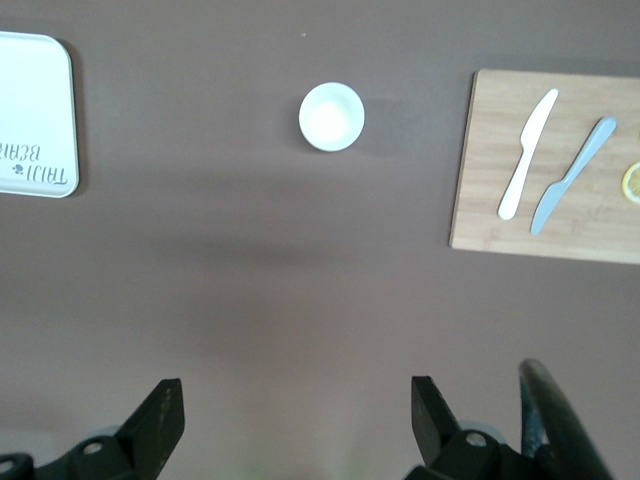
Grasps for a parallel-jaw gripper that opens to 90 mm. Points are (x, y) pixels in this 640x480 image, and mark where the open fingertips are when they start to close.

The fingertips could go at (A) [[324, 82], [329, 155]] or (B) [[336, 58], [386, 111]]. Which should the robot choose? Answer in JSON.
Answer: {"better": "A", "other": "slips"}

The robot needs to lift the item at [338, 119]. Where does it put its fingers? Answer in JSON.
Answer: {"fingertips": [[303, 138], [363, 99]]}

